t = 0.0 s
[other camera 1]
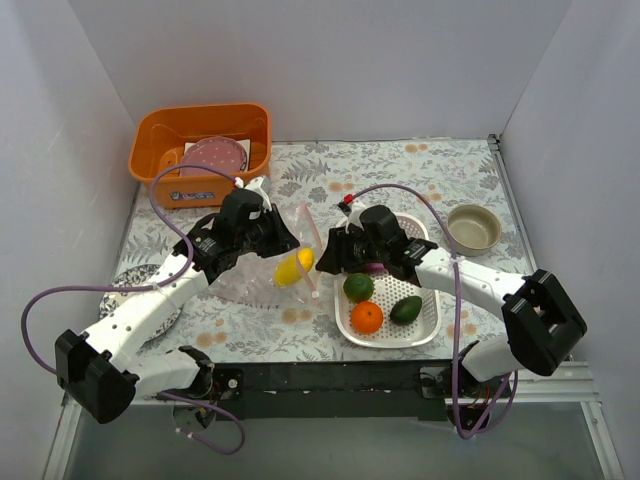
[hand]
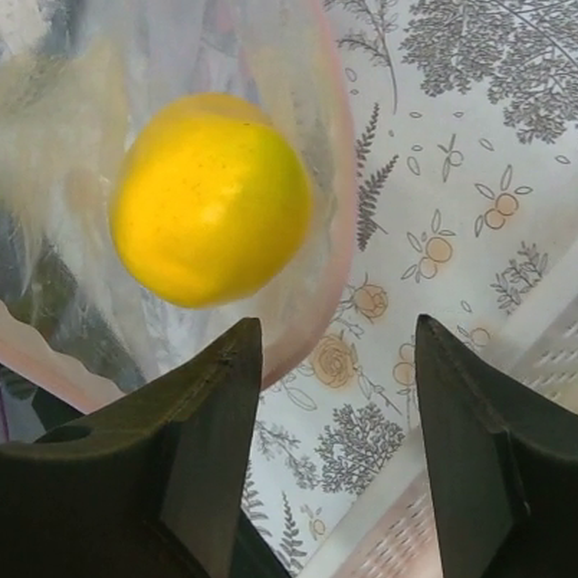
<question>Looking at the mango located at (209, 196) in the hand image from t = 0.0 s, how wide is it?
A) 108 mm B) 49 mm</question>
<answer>B) 49 mm</answer>
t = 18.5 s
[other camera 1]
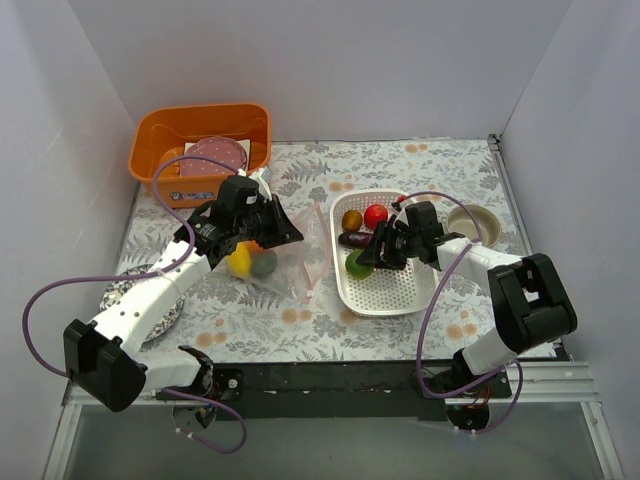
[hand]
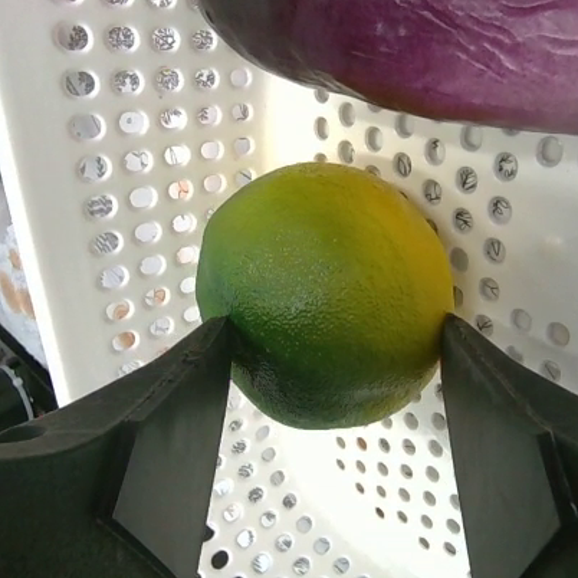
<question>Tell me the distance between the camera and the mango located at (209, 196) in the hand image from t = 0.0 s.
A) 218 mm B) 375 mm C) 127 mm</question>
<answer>C) 127 mm</answer>
